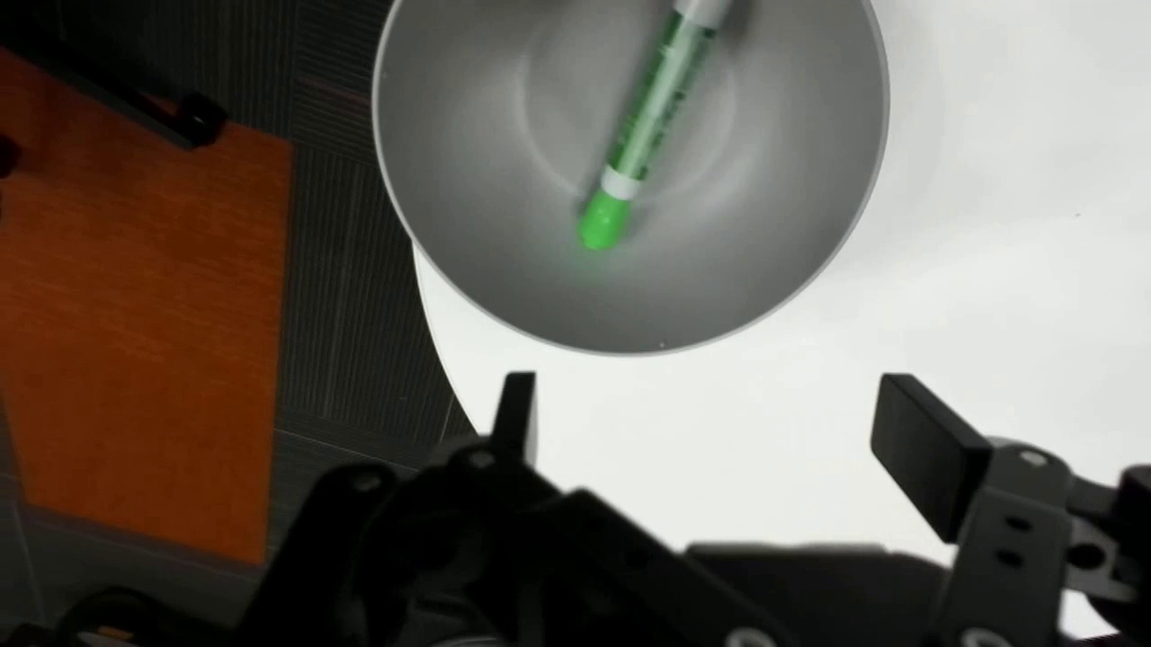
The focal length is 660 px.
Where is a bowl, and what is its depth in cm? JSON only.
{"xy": [773, 215], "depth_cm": 27.3}
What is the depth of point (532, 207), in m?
0.30
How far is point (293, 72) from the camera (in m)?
1.02
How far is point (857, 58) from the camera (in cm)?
22.1
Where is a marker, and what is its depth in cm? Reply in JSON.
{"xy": [654, 112], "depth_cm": 26.5}
